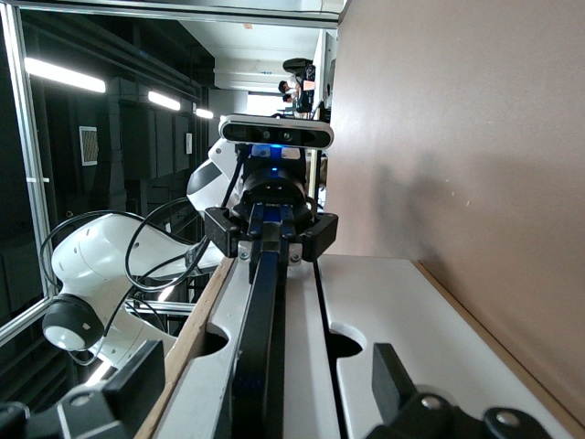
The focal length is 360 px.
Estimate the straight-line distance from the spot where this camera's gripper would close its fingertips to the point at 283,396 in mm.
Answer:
23

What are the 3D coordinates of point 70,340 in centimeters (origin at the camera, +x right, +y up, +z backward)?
(-37.6, -20.1, -58.8)

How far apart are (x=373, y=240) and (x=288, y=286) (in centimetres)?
34.5

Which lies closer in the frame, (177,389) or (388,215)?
(177,389)

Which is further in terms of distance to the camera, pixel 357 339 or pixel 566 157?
pixel 357 339

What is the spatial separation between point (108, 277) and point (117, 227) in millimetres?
93

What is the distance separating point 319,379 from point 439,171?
0.25 meters

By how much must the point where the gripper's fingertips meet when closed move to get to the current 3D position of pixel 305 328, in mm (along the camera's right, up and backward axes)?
(18, -10, -64)

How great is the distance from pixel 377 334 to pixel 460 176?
162mm

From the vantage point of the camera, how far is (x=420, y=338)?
0.723 ft

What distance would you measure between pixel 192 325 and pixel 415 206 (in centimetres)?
28.8

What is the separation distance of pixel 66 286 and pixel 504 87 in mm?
666

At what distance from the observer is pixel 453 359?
200 millimetres

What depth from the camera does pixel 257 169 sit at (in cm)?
36.6

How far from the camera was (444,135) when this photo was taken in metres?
0.34

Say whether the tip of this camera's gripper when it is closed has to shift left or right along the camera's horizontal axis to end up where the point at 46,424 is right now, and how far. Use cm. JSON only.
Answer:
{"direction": "left", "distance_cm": 6.1}

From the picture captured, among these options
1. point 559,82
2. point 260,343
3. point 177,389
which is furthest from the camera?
point 559,82

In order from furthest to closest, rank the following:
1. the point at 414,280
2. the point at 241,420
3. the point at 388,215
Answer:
the point at 388,215, the point at 414,280, the point at 241,420

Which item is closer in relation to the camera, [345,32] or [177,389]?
[177,389]

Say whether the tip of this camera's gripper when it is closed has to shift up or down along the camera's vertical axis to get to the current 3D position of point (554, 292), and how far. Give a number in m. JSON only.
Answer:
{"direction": "up", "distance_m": 0.022}

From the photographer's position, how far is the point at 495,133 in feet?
0.83

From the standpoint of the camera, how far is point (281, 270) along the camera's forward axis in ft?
0.86

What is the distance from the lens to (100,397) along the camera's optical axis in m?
0.11

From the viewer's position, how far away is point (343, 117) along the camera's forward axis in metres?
1.05

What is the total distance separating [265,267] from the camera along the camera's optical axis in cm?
23.5

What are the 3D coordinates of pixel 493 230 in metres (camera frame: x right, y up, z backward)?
(0.140, -0.006, -0.248)

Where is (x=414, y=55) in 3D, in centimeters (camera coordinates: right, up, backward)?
(14.9, 20.6, -43.7)
